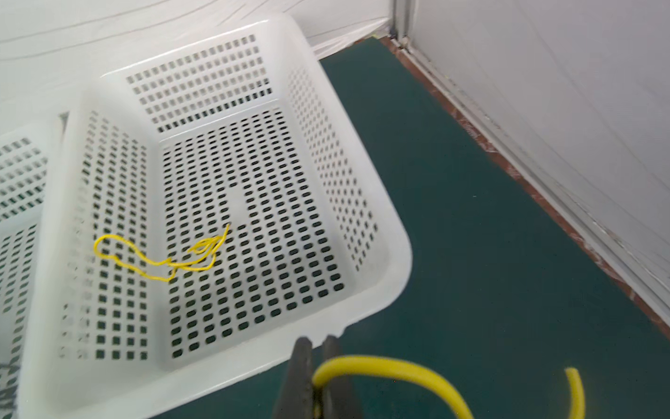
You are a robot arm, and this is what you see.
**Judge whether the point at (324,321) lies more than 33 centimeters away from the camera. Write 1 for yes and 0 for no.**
0

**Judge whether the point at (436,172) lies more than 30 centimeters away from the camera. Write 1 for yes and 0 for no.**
1

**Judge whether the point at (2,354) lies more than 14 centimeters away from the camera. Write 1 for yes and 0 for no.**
1

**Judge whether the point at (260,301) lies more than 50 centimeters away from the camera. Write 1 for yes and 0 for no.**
0

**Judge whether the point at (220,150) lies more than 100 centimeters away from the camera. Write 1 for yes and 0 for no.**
0

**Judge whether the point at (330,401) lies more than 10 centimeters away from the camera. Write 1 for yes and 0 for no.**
0

